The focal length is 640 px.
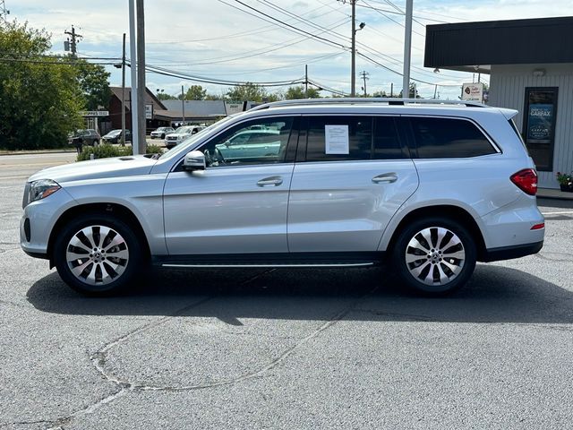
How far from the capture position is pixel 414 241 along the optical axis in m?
6.32

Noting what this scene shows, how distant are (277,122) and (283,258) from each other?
1.36 meters

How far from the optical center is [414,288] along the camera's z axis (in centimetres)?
640

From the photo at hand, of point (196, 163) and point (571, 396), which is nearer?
point (571, 396)

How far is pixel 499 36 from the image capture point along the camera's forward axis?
1522 cm

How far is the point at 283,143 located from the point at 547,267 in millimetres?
3803

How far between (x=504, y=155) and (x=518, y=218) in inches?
25.2

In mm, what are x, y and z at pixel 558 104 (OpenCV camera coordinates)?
(6709, -2730, 15812)

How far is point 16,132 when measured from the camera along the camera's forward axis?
54000mm

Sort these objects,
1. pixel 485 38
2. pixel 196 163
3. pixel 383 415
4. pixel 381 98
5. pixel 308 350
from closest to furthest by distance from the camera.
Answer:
1. pixel 383 415
2. pixel 308 350
3. pixel 196 163
4. pixel 381 98
5. pixel 485 38

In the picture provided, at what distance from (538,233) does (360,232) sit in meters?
1.80

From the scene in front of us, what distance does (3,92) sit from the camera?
52469 mm

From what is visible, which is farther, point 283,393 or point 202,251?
point 202,251

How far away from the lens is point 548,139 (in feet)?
52.8

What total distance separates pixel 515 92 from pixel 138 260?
42.3 ft

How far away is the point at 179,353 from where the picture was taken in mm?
4859

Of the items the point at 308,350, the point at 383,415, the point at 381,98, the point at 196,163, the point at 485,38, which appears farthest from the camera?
the point at 485,38

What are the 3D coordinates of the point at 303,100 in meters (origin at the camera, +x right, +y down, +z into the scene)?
(0.18, -1.20, 6.75)

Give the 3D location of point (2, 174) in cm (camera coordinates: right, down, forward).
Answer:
(-999, -143, 2252)

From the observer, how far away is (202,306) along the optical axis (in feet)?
20.0

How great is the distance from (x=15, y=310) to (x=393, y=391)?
3.62m

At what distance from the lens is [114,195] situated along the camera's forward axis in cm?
616

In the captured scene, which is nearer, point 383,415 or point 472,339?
point 383,415
